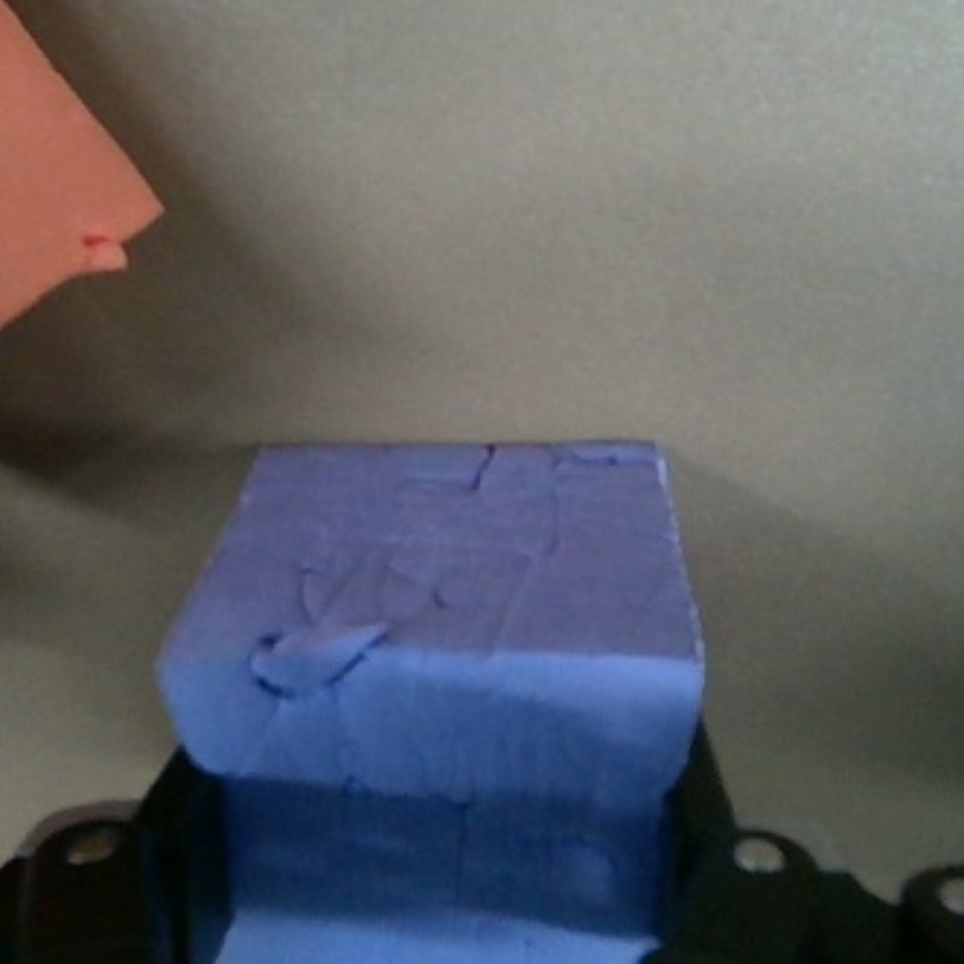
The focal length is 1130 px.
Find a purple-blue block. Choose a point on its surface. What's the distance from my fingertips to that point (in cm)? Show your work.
Where the fingertips would meet: pixel (453, 788), depth ≈ 16.4 cm
Purple-blue block: pixel (461, 624), depth ≈ 13.1 cm
Forward = object depth - fingertip depth = 13.1 - 16.4 = -3.3 cm
Right of the fingertips ≈ 0.3 cm
Down from the fingertips ≈ -3.2 cm
Distance = √(forward² + right² + down²) = √((-3.3)² + 0.3² + (-3.2)²) = 4.6 cm
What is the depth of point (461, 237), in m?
0.167
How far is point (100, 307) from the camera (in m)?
0.172
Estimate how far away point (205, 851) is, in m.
0.129
